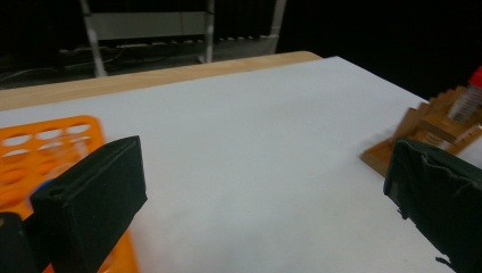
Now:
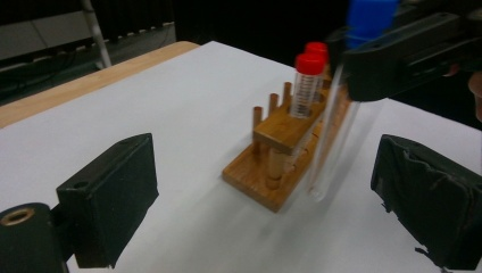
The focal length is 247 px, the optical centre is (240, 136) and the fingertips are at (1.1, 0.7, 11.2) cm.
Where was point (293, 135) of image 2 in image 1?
[457, 130]
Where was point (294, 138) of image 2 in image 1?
[458, 132]
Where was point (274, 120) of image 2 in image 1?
[437, 117]
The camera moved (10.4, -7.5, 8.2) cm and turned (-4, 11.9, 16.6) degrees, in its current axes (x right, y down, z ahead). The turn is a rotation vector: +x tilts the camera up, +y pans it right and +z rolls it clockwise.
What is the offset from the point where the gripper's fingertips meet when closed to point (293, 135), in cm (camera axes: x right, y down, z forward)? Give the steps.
In image 1: (457, 130)
Lens distortion: small
With the camera's turn undone = (457, 130) rotated by (4, -11.9, -16.6) degrees = (370, 68)
Disparity in x = 370 - 293 = 77 px
Pixels from centre = 370 - 240 = 130 px
Depth = (focal length * move right - pixels from centre * move ahead) / disparity = (247 * 10.4 - 130 * 8.2) / 77 = (2568.8 - 1066) / 77 = 1502.8 / 77 = 19.5 cm
Right of the camera = (x - centre x) * depth / focal length = (293 - 240) * 19.5 / 247 = 4.2 cm
Down from the camera = (y - centre y) * depth / focal length = (135 - 136) * 19.5 / 247 = -0.1 cm
Offset = (right, down, depth) - fingertips = (4.2, -0.1, 19.5) - (1.1, 0.7, 11.2) = (3.1, -0.8, 8.3) cm
Is that point where the fingertips would close? no
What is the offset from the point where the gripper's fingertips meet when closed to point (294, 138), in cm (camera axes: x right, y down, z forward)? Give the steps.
In image 1: (458, 132)
Lens distortion: small
With the camera's turn undone = (458, 132) rotated by (4, -11.9, -16.6) degrees = (371, 69)
Disparity in x = 371 - 294 = 77 px
Pixels from centre = 371 - 240 = 131 px
Depth = (focal length * move right - pixels from centre * move ahead) / disparity = (247 * 10.4 - 131 * 8.2) / 77 = (2568.8 - 1074.2) / 77 = 1494.6 / 77 = 19.4 cm
Right of the camera = (x - centre x) * depth / focal length = (294 - 240) * 19.4 / 247 = 4.2 cm
Down from the camera = (y - centre y) * depth / focal length = (138 - 136) * 19.4 / 247 = 0.2 cm
Offset = (right, down, depth) - fingertips = (4.2, 0.2, 19.4) - (1.1, 0.7, 11.2) = (3.1, -0.5, 8.2) cm
Is that point where the fingertips would close? no
